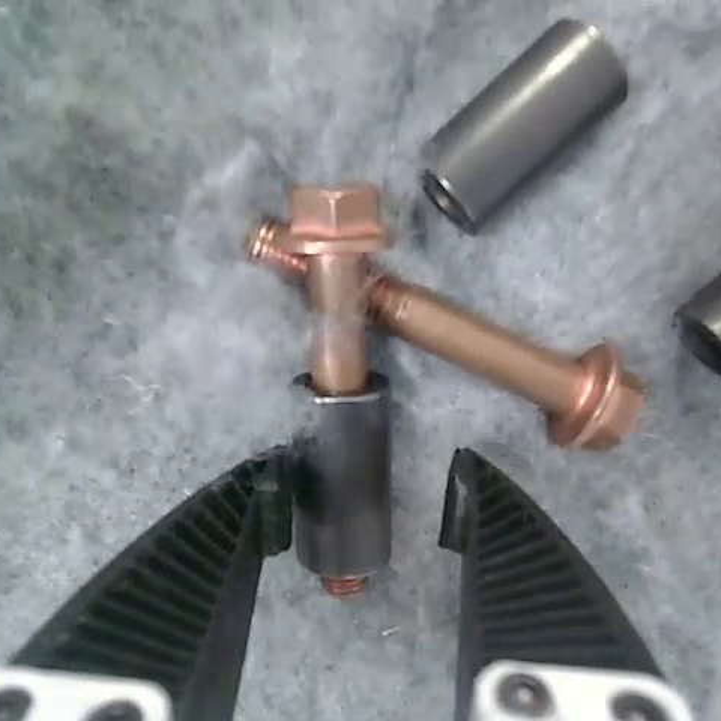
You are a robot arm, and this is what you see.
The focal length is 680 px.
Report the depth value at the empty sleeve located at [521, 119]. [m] Maybe 0.116 meters.
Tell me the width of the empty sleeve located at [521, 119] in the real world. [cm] 1.7 centimeters
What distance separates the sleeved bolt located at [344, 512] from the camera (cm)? Roughly 12.3 centimeters.
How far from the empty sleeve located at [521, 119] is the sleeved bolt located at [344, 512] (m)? Roughly 0.076 meters.
